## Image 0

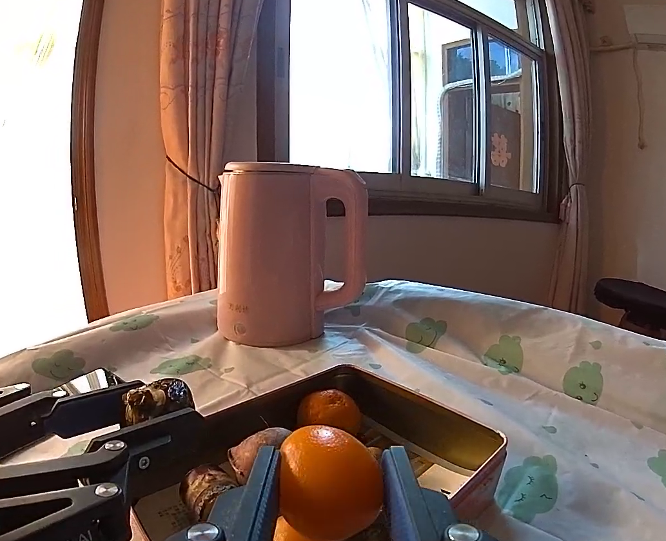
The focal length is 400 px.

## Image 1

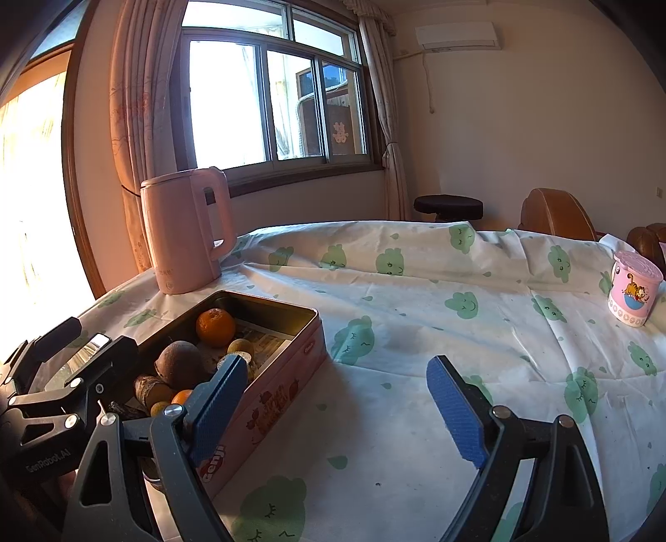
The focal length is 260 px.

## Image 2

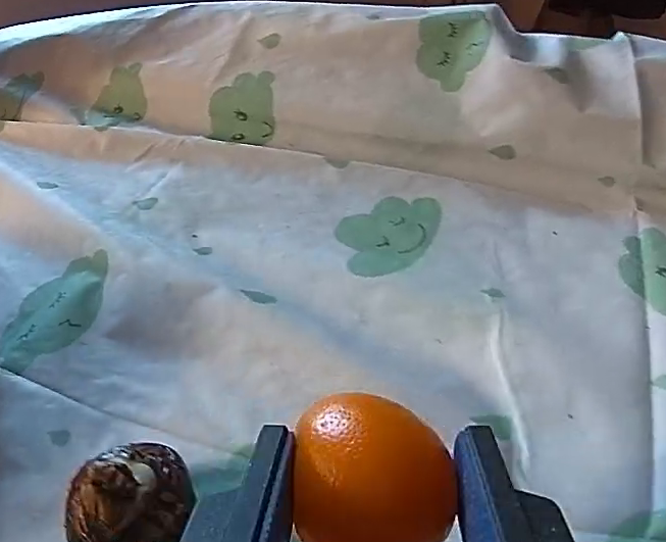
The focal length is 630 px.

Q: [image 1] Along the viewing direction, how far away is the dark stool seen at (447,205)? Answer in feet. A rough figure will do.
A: About 6 feet
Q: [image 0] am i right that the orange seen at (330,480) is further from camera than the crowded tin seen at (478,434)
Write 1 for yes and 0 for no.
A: 0
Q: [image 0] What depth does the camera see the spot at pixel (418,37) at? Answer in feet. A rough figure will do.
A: About 5 feet
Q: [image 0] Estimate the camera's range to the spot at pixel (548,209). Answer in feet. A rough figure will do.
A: About 7 feet
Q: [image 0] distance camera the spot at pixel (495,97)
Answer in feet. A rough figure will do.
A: About 6 feet
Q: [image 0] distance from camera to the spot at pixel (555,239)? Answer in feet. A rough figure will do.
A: About 7 feet
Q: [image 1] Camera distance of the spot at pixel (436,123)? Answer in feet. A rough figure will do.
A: About 6 feet
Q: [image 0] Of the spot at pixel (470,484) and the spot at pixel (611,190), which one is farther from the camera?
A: The spot at pixel (611,190)
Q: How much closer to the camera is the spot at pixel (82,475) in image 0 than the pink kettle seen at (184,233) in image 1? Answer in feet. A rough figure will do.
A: 1 foot
